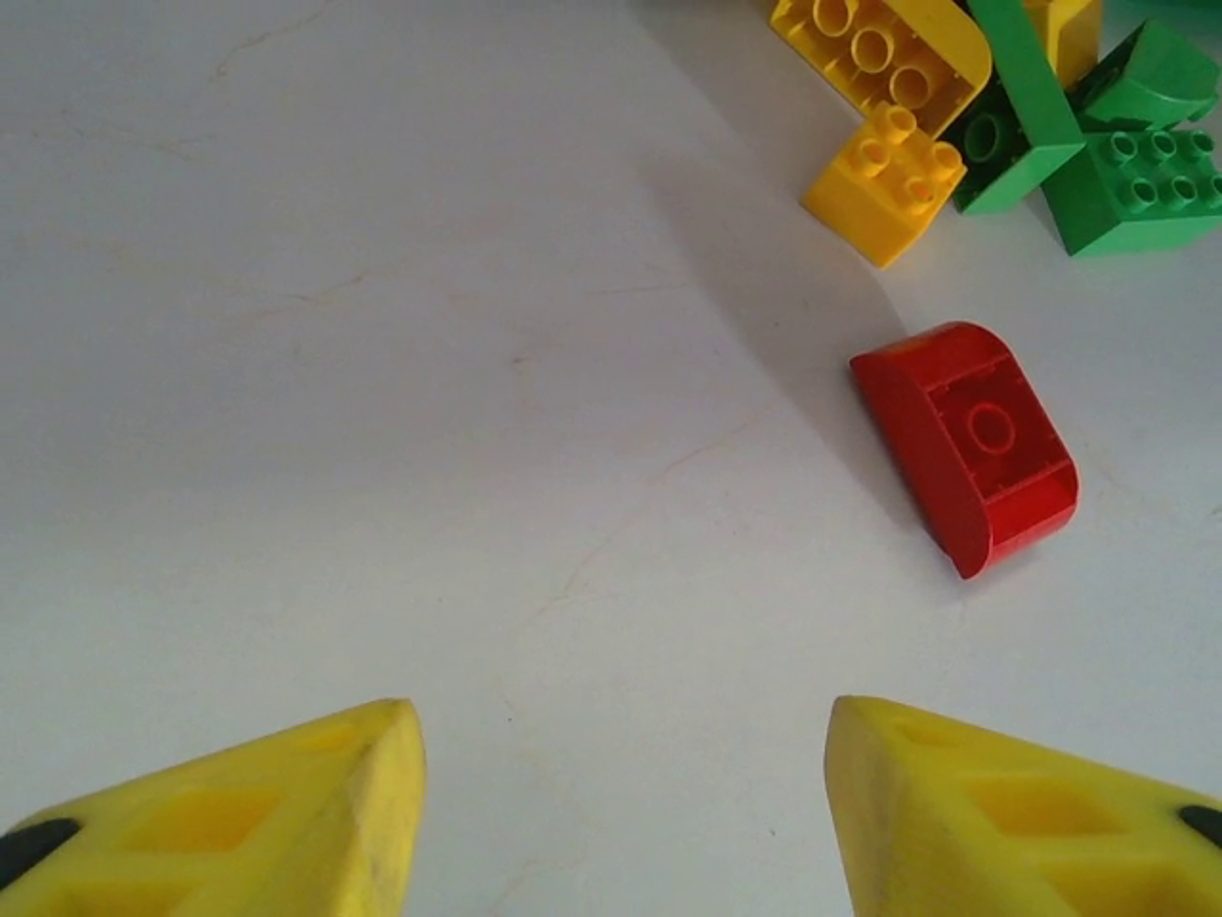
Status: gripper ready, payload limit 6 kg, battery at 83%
Q1. Wider than 9 centimeters? I mean the loose red brick at pixel (970, 442). Return a boolean.
A1. False

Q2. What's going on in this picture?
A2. A gripper with two yellow fingers is held above a pale, marked surface with some colourful toy building bricks scattered toward the upper right.

Q3. Along its longest axis, how long is the loose red brick at pixel (970, 442)?
A3. 5.9 centimeters.

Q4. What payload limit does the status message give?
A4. 6 kg

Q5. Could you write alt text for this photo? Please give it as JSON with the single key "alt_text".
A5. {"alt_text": "Open gripper fingers over a pale surface, with toy building bricks toward the upper right"}

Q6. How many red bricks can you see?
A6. Just one

